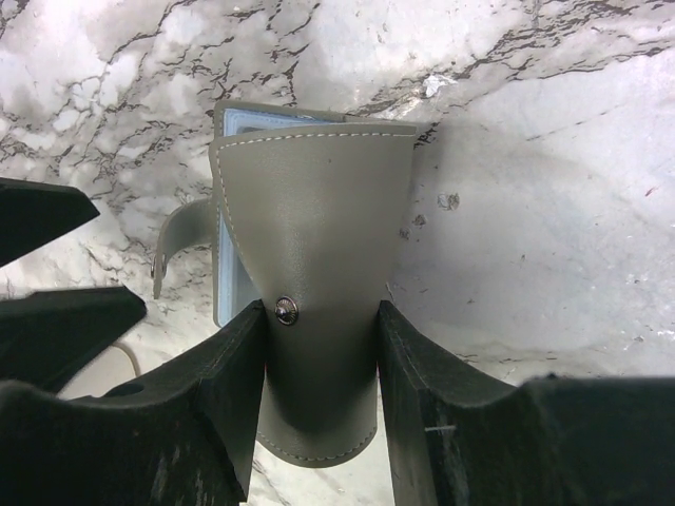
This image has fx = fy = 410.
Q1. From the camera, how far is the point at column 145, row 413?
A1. 52 mm

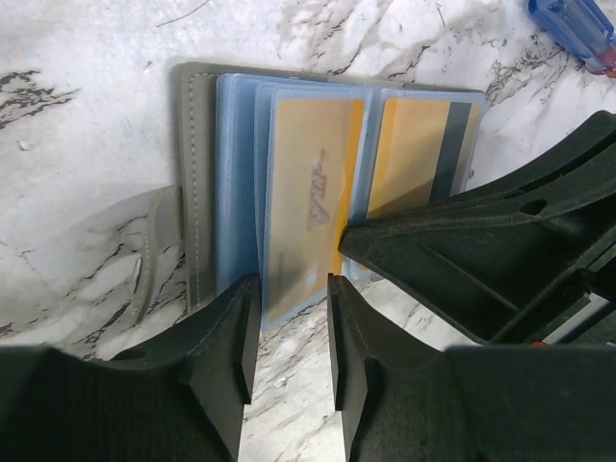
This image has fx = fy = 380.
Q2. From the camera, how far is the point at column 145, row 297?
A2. 144 mm

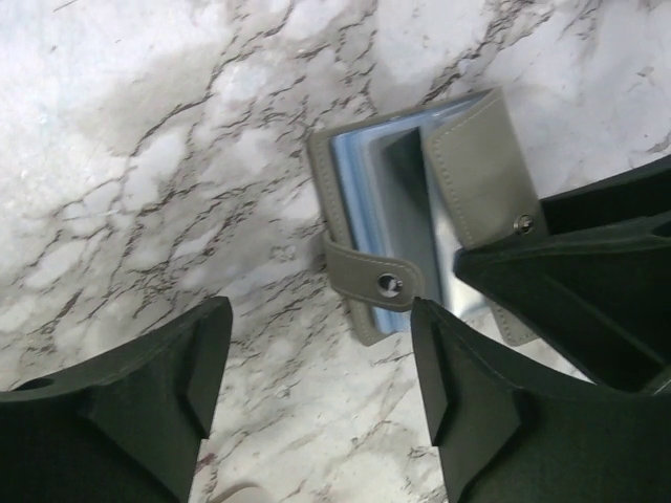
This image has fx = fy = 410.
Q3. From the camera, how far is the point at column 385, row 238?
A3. 176 mm

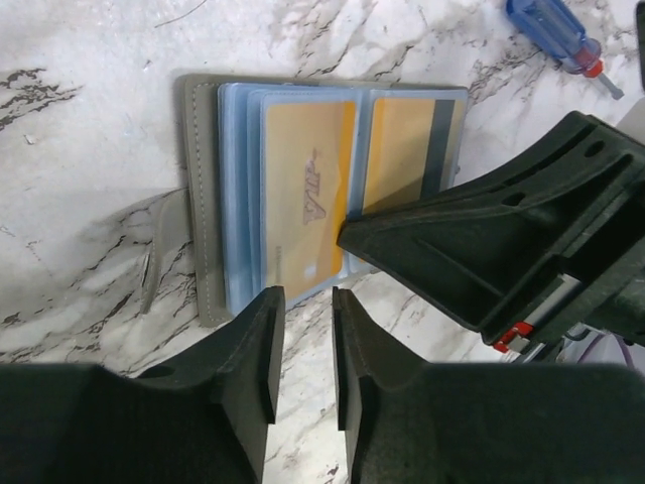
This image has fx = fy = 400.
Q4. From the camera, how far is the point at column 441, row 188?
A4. 236 mm

